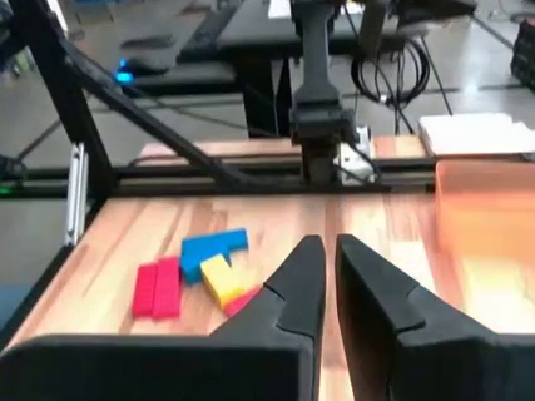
Operator: Along the approach axis only, how far from the fingertips to the red block at pixel (169, 281)?
a) 168 mm b) 332 mm
Robot: b
Operator: Horizontally speaking, is the yellow block at pixel (224, 286) right of the tool tip?
a) No b) Yes
Robot: a
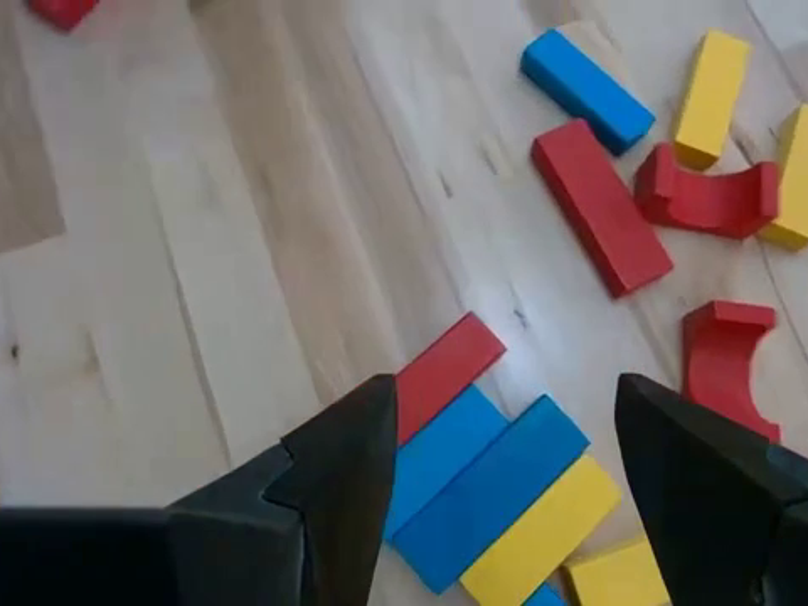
Operator: Along the approach axis only, how far from the fingertips to the yellow oblong block at pixel (706, 115)?
a) 104 mm b) 53 mm c) 27 mm d) 203 mm
Robot: d
Operator: Horizontally speaking, is the red block at pixel (616, 234) right of the tool tip?
a) Yes b) No
Robot: a
